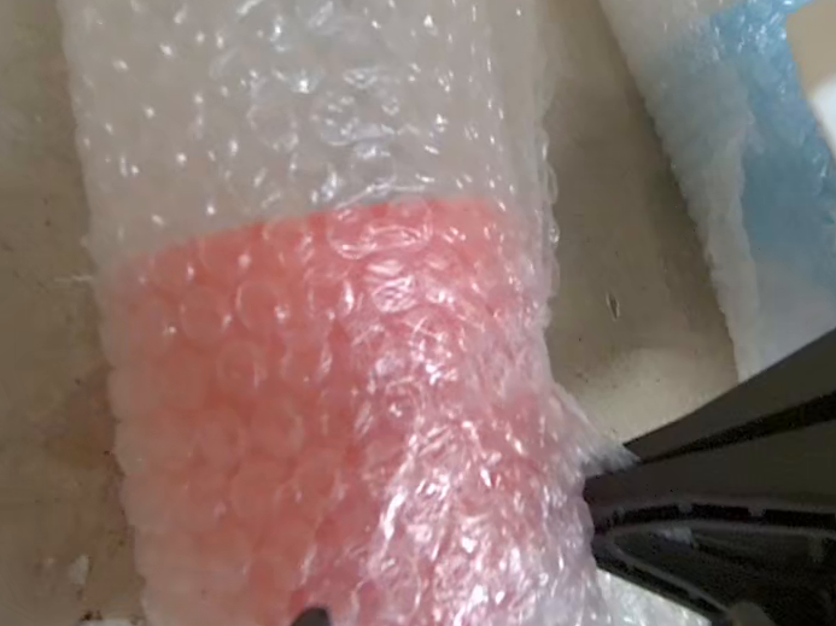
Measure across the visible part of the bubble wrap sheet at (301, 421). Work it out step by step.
Real span ≈ 8.6 cm
Edges: (120, 461), (549, 368)
Span in the image = sqrt((549 - 120)^2 + (461 - 368)^2) = 439 px
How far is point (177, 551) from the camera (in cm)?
14.8
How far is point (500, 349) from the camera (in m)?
0.163
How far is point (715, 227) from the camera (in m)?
0.304
